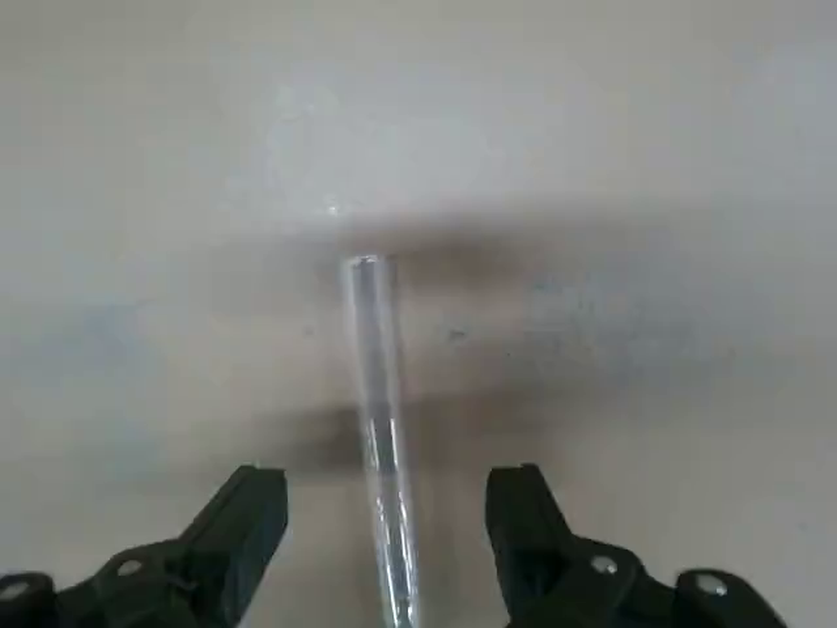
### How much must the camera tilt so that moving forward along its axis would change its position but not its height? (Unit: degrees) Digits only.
79

